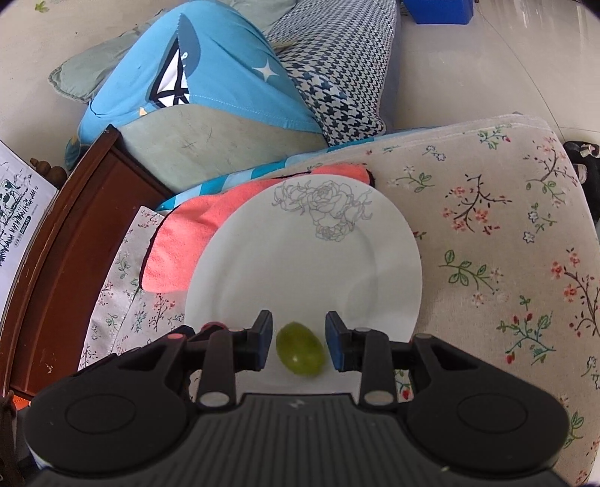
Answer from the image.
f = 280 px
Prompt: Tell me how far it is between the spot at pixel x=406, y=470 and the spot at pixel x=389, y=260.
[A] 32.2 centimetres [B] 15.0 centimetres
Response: [B] 15.0 centimetres

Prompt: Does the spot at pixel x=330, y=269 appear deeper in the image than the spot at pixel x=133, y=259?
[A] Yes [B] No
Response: [B] No

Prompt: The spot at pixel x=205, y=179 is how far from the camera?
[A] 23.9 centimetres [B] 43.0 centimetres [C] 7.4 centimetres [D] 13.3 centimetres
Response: [B] 43.0 centimetres

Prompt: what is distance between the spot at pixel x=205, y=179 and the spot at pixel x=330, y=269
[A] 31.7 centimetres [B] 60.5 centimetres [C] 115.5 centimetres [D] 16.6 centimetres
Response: [A] 31.7 centimetres

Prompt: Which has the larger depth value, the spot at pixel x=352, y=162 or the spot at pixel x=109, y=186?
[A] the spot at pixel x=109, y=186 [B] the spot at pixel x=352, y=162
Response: [A] the spot at pixel x=109, y=186

